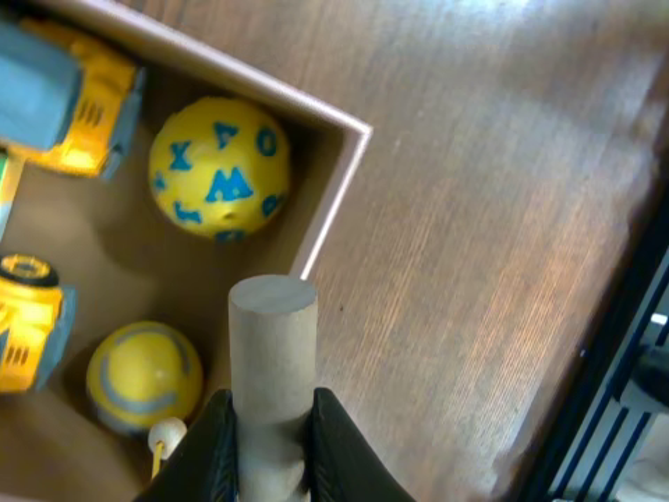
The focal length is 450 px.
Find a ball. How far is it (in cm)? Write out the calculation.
Location: (218, 155)
Edges: (219, 98), (219, 240)
Size in pixels = 240 − 98 = 142 px
Actual size ≈ 5.9 cm
Depth = focal length × actual size ÷ size in pixels = 450 × 5.9 ÷ 142 = 18.7 cm
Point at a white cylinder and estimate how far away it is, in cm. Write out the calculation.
Location: (271, 299)
Edges: (232, 389), (314, 389)
Size in pixels = 314 − 232 = 82 px
Actual size ≈ 1.5 cm
Depth = focal length × actual size ÷ size in pixels = 450 × 1.5 ÷ 82 = 8.2 cm
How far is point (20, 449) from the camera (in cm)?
19.8
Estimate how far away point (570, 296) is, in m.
0.30
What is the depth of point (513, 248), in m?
0.29
